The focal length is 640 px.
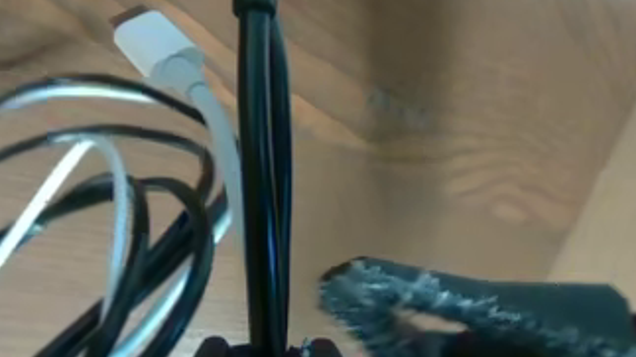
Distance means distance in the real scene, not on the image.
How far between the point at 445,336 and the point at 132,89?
18.6 centimetres

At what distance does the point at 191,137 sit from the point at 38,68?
0.10m

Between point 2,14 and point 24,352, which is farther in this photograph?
point 24,352

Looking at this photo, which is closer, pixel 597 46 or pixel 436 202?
pixel 436 202

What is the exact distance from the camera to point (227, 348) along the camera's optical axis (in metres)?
0.09

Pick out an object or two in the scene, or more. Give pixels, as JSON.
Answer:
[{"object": "black cable", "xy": [266, 89]}, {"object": "white cable", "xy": [180, 70]}]

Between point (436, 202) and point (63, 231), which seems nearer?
point (63, 231)

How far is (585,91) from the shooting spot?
71.8 cm

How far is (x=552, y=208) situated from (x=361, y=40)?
47.3cm

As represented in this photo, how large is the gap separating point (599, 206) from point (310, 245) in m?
0.56

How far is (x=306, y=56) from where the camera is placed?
38.0cm

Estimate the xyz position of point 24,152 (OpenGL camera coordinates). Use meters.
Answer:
(-0.131, 0.011, -0.276)

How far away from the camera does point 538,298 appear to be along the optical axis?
158 mm

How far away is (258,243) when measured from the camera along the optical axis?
89mm

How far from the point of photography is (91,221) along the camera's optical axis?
0.32m

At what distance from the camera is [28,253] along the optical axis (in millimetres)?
298

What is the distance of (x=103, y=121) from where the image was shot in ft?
0.98

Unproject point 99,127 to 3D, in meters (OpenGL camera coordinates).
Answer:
(-0.104, 0.024, -0.295)
